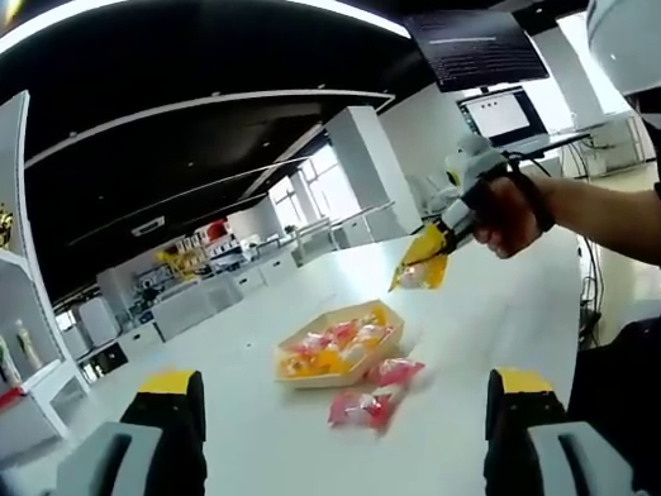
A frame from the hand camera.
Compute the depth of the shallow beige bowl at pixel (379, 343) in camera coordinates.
Approximately 0.33 m.
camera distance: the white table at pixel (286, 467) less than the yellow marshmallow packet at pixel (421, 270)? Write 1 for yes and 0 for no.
1
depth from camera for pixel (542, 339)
Approximately 0.20 m.
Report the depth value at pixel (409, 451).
Approximately 0.17 m.
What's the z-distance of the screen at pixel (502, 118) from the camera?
Approximately 0.75 m.
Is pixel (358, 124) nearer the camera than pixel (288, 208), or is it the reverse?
Pixel (358, 124).
